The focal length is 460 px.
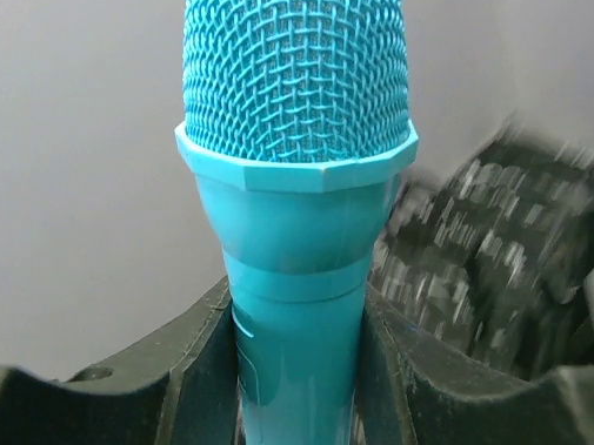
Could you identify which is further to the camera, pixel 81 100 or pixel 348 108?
pixel 81 100

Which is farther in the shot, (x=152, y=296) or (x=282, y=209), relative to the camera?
(x=152, y=296)

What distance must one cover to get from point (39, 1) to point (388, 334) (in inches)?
20.02

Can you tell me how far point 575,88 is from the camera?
0.80 meters

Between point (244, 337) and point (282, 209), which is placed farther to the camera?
point (244, 337)

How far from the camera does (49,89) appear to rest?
1.589 feet

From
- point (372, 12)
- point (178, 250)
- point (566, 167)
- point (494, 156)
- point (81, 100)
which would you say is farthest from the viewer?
point (494, 156)

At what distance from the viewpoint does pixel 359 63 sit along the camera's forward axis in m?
0.08

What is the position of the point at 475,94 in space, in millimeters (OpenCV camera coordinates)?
(326, -233, 836)

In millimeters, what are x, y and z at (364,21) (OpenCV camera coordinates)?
(12, -35, 80)

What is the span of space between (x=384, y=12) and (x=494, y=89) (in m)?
0.88

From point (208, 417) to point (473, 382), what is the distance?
5.0cm

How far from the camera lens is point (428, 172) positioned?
85.2 cm

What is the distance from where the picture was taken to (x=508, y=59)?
84.8cm

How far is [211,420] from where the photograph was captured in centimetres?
8.9

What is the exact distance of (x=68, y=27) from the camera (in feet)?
1.55

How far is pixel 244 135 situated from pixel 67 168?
1.661 feet

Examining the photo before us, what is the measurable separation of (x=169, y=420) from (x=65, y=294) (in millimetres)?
581

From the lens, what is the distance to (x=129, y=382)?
0.217 feet

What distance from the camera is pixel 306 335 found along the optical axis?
0.344 feet

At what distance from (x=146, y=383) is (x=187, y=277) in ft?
2.02

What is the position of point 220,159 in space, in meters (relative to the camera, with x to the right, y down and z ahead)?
(-0.014, -0.011, 0.084)

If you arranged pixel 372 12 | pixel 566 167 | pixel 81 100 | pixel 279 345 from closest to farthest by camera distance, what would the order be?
pixel 372 12, pixel 279 345, pixel 81 100, pixel 566 167
